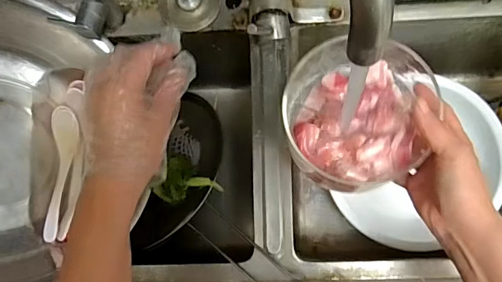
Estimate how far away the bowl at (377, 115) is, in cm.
39.0
